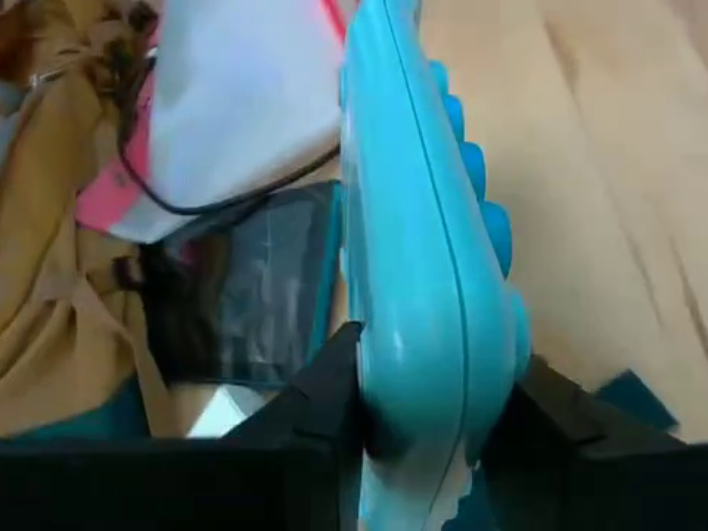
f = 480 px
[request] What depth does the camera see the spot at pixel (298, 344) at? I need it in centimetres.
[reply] 23.8 centimeters
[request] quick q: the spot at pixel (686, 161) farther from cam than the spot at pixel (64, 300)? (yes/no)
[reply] No
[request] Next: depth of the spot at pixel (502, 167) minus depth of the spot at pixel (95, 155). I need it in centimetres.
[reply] -12.6 centimeters
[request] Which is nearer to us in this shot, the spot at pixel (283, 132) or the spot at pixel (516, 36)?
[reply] The spot at pixel (516, 36)
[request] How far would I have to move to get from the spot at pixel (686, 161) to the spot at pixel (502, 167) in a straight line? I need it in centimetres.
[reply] 7.2 centimeters
